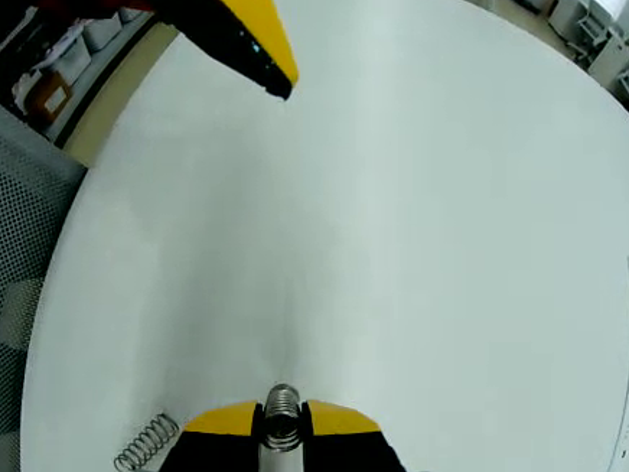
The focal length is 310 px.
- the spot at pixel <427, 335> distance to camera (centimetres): 17
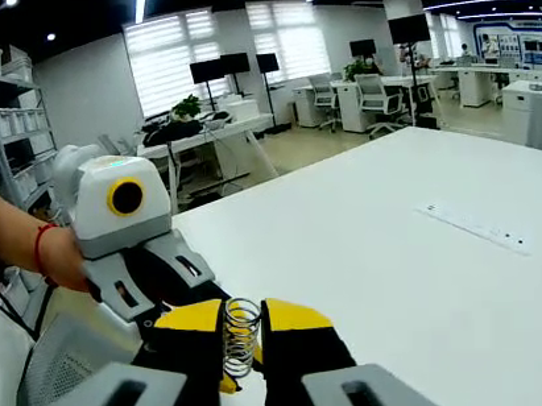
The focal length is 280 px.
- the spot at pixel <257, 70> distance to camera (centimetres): 474
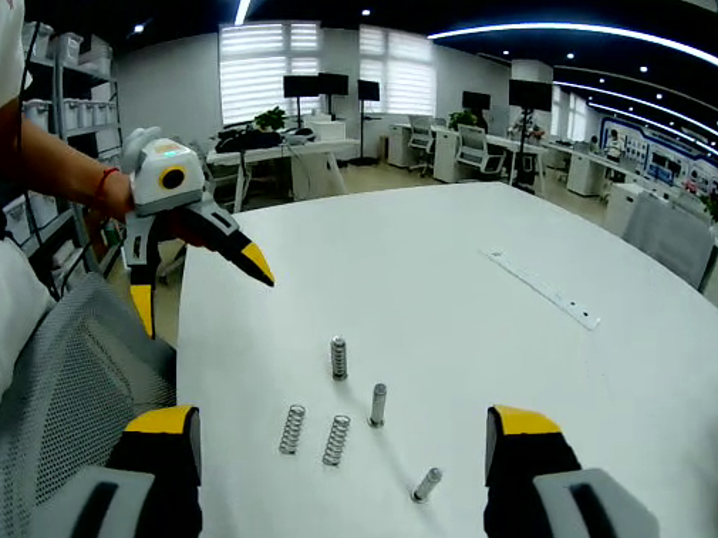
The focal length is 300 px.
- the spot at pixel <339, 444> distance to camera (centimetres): 25
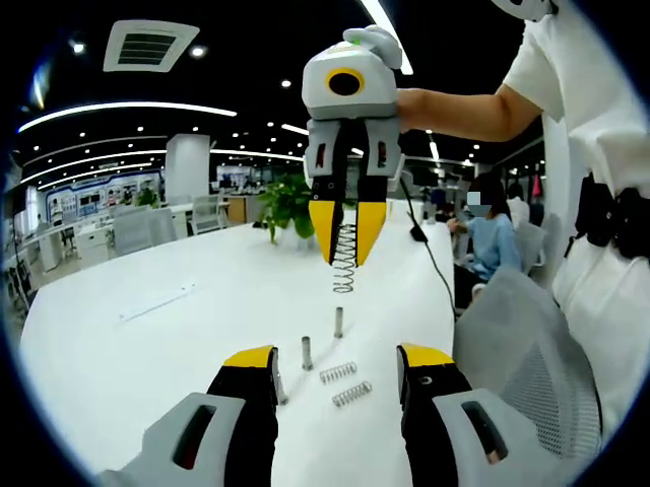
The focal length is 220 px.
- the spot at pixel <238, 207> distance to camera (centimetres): 452
